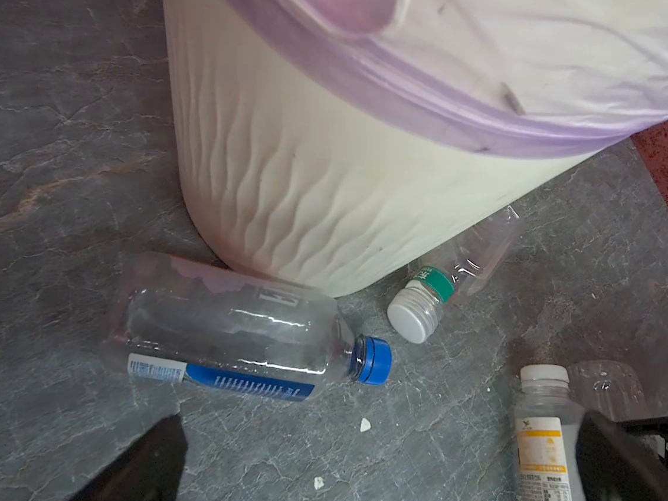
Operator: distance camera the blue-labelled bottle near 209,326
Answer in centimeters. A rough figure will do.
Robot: 23
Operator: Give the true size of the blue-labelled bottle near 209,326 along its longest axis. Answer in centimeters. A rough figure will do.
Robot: 18
